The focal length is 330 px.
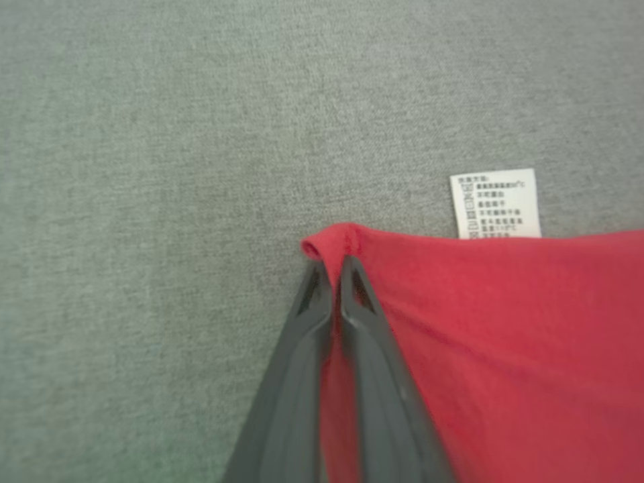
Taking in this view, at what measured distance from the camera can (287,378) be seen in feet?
0.204

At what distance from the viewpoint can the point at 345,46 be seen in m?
0.123

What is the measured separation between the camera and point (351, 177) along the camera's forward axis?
10.2 cm

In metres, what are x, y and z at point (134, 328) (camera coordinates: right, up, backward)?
(-0.049, -0.023, -0.083)

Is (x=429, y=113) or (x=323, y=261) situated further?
(x=429, y=113)

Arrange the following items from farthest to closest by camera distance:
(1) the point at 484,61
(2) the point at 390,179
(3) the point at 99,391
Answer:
1. (1) the point at 484,61
2. (2) the point at 390,179
3. (3) the point at 99,391

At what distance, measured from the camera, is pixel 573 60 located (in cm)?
13.1

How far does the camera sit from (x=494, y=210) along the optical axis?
103 millimetres

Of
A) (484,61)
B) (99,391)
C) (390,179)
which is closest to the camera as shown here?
(99,391)

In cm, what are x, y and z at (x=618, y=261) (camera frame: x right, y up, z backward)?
(9.6, -0.6, -10.1)

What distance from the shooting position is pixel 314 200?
0.099 m

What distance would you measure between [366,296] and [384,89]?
76 millimetres

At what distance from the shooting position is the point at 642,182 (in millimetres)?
112

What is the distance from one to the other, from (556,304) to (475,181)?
4.5 cm

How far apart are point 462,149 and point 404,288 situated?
0.172 ft

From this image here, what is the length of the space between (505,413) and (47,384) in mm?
119

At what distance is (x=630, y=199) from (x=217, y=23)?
163mm

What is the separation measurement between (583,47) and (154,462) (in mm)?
213

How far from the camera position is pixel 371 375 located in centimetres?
6.5

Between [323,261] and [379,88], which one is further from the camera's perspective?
[379,88]

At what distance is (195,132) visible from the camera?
10.4cm

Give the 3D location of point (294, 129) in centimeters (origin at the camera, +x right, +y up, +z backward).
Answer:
(-0.9, 3.7, -10.7)
